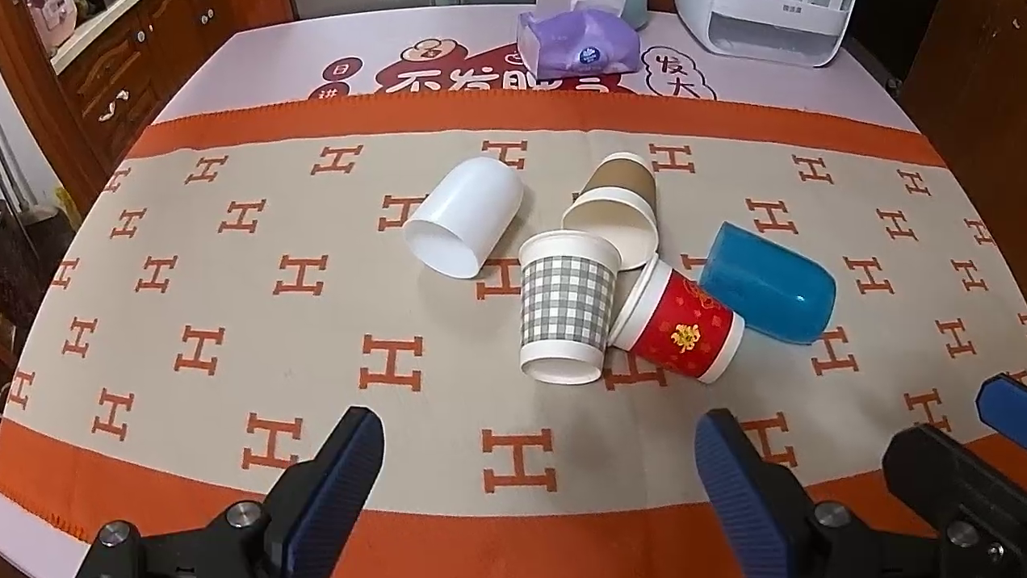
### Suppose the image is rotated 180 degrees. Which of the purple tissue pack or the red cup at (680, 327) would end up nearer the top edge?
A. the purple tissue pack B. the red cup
B. the red cup

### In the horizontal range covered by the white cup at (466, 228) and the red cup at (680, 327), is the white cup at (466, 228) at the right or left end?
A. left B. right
A. left

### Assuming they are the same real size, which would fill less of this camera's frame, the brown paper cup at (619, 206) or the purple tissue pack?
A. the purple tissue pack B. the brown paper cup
A. the purple tissue pack

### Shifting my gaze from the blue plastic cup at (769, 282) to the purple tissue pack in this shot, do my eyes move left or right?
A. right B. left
B. left

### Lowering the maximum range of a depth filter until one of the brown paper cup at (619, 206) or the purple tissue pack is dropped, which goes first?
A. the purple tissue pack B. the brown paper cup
A. the purple tissue pack

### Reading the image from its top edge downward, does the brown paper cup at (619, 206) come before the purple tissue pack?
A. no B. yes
A. no

